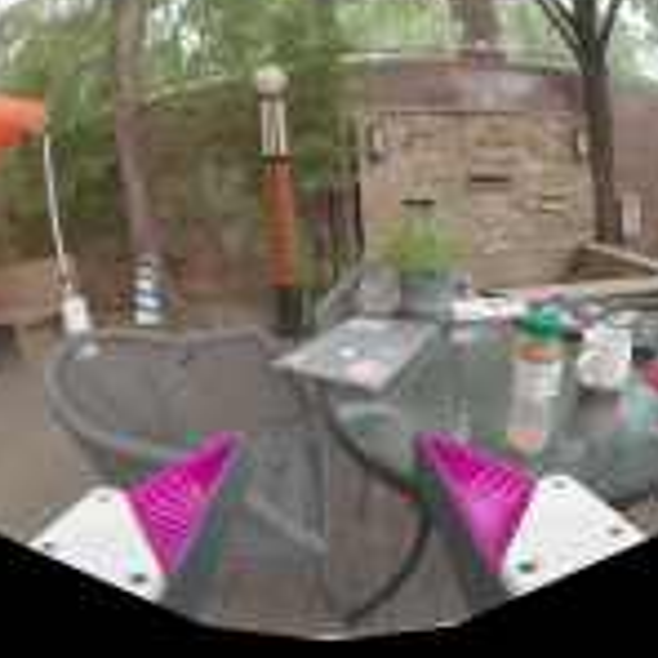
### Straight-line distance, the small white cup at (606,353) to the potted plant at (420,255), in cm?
49.3 cm

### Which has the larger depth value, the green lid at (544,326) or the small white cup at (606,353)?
the small white cup

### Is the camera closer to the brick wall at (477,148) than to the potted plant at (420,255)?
no

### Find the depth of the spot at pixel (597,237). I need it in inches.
135.3 in

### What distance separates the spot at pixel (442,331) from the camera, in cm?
85.9 cm

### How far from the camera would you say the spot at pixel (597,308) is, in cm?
80.0 cm

